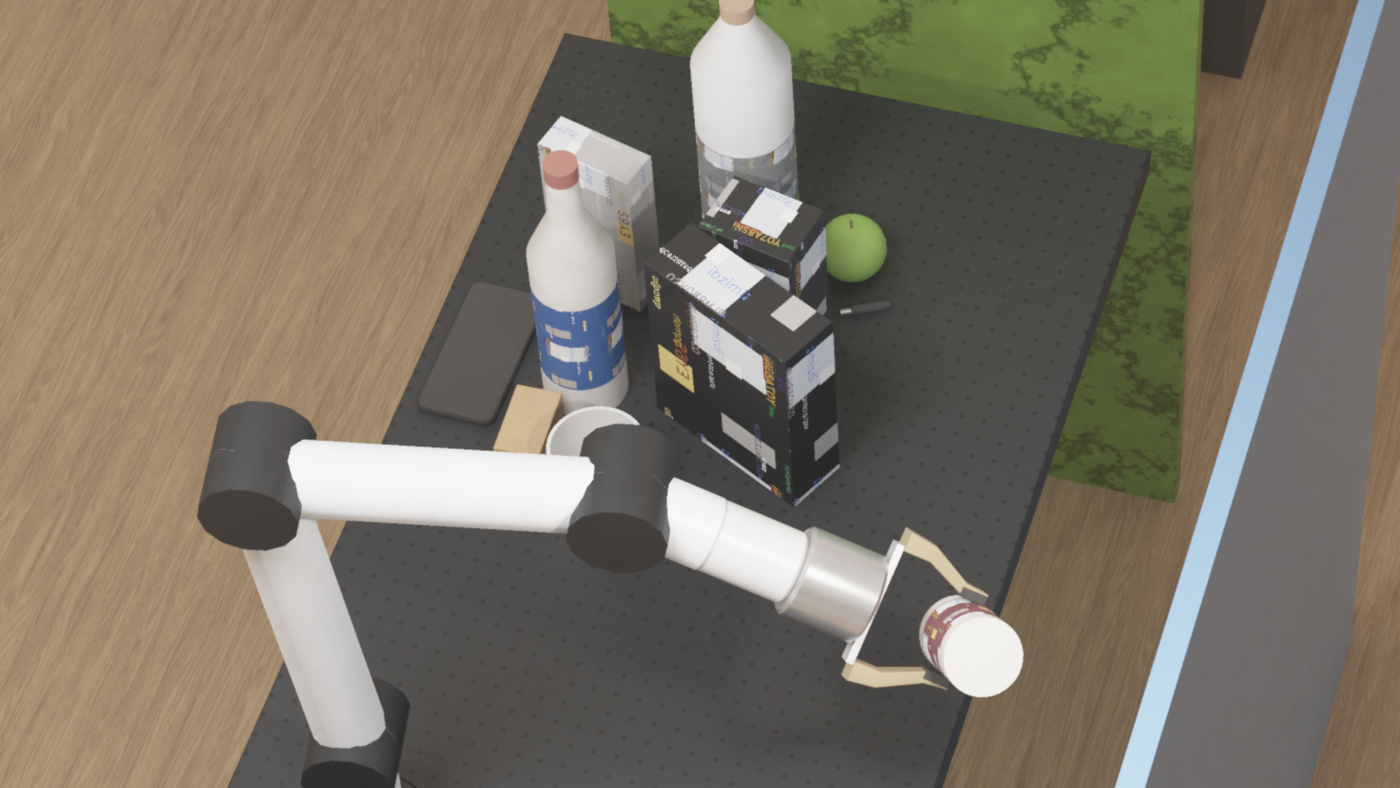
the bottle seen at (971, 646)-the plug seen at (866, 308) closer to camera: the bottle
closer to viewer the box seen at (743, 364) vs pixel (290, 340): the box seen at (743, 364)
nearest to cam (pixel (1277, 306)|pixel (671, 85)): pixel (1277, 306)
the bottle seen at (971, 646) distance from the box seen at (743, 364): 1.8 feet
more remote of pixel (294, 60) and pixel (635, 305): pixel (294, 60)
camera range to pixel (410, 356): 16.5 feet
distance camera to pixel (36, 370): 16.5 feet
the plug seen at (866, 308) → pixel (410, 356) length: 3.4 feet
